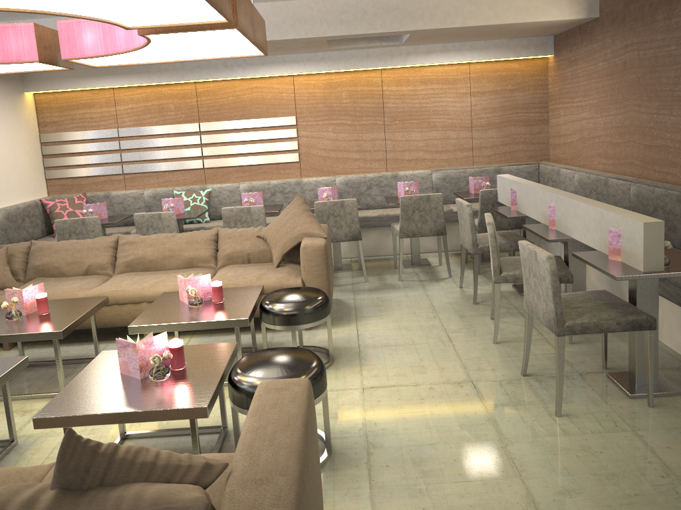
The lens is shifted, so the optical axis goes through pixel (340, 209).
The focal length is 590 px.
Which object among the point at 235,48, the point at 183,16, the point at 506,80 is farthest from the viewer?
the point at 506,80

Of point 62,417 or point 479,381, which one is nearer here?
point 62,417

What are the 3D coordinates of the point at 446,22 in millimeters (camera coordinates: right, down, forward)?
(922, -1618, 5109)

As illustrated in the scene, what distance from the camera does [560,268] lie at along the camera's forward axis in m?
3.57

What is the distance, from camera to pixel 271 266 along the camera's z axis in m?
4.36

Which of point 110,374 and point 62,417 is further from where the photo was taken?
point 110,374

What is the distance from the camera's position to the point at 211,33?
9.58 feet

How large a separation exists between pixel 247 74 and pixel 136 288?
9.75 feet

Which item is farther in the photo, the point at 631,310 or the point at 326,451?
the point at 631,310

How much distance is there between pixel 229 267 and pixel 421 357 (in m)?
1.65

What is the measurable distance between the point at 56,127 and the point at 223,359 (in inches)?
194

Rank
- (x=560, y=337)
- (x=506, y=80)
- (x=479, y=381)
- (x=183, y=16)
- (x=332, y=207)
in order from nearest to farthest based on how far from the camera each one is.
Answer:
(x=183, y=16)
(x=560, y=337)
(x=479, y=381)
(x=332, y=207)
(x=506, y=80)

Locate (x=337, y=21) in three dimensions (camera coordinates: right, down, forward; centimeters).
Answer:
(-3, -163, 511)

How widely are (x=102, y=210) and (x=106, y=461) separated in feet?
15.9

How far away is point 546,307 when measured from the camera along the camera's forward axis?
278cm

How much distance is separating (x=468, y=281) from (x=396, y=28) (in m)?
2.28

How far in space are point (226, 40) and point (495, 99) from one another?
4033mm

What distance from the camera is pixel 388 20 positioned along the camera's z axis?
5.11 m

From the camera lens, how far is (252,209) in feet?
16.8

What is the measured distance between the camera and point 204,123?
6490 mm

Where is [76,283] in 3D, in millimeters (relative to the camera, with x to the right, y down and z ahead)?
(-1935, 546, 4304)

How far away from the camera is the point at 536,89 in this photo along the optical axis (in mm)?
6459

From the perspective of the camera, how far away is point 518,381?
10.2ft
